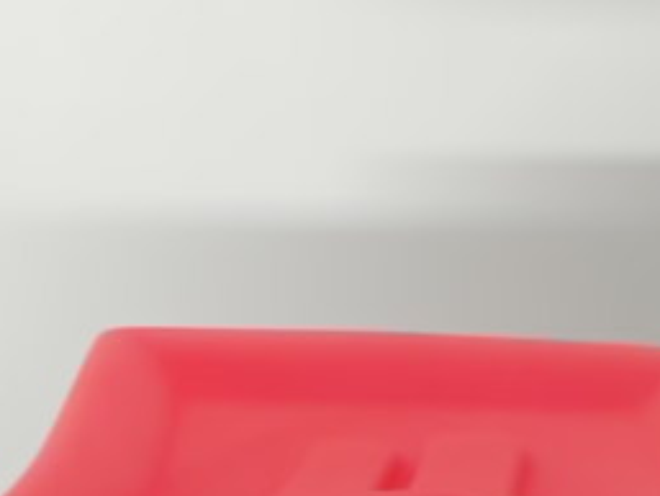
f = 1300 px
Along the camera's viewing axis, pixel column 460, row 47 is 194 millimeters out.
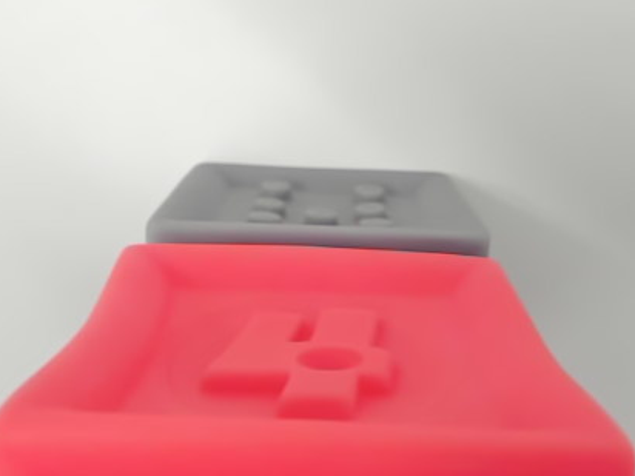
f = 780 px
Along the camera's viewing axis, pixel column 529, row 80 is 167 millimeters out.
